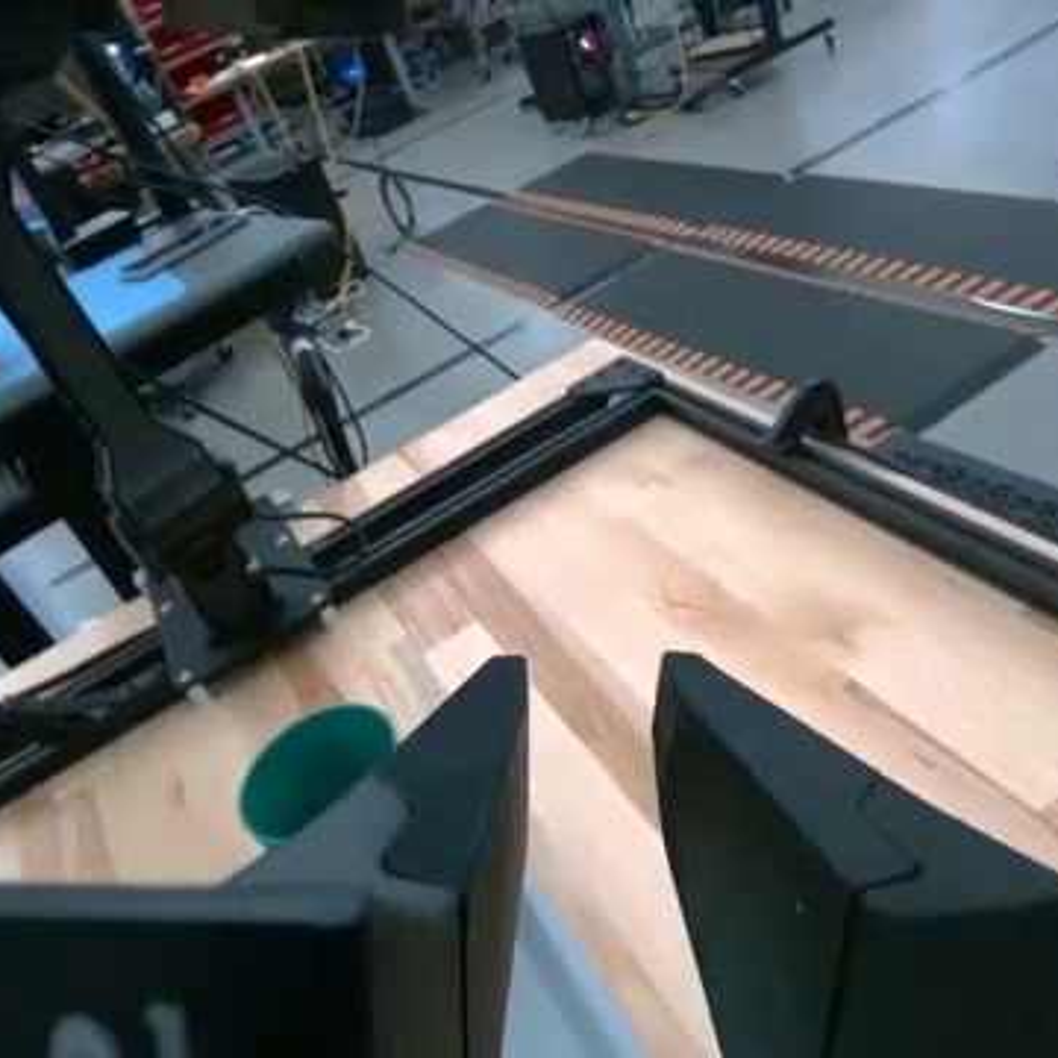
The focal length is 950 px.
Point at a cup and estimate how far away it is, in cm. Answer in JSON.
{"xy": [310, 765], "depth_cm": 47.5}
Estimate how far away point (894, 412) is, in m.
2.453
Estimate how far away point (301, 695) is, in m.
0.684
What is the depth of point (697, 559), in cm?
64.1
